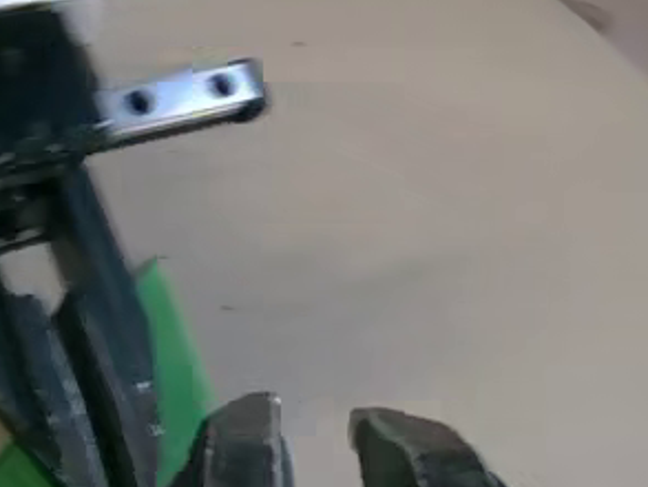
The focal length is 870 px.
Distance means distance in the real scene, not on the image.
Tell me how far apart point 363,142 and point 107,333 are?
115mm

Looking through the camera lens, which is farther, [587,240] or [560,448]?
[587,240]

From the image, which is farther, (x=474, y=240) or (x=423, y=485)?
(x=474, y=240)

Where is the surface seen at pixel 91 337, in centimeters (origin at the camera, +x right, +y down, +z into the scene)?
(-4.8, 1.9, 17.4)

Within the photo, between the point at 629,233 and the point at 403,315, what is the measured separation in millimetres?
75

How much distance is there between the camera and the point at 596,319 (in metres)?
0.22

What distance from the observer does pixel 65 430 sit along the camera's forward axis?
16.4 centimetres

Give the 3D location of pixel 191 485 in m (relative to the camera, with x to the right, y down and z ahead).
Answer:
(-0.012, 0.021, 0.074)

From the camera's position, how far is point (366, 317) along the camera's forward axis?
213 millimetres

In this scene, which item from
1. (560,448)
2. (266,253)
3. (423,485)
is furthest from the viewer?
(266,253)

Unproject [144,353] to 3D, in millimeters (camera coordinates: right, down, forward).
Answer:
(-38, 23, 178)

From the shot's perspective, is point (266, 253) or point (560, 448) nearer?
point (560, 448)

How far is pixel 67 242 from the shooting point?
184 millimetres

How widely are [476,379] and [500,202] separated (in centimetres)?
6.6

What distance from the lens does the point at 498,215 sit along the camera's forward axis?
0.810 feet

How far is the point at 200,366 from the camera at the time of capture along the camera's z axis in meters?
0.20

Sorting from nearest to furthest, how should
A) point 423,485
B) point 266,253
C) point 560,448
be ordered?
point 423,485, point 560,448, point 266,253

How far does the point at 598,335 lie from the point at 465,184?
0.06 m

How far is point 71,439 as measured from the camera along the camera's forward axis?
0.540ft

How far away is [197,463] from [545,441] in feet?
0.43

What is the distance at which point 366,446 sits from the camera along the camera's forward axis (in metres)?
0.09

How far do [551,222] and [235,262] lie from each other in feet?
0.30

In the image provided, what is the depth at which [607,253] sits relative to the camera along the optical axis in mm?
240
